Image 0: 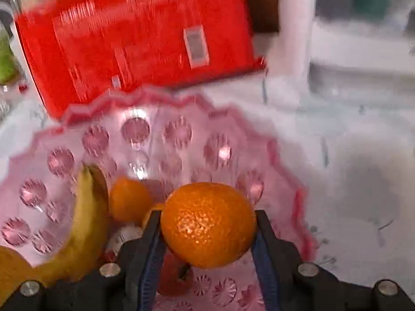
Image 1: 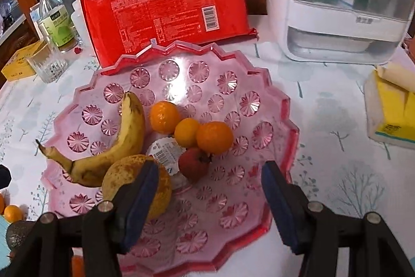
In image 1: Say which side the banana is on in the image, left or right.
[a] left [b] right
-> a
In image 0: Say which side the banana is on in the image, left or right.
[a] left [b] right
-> a
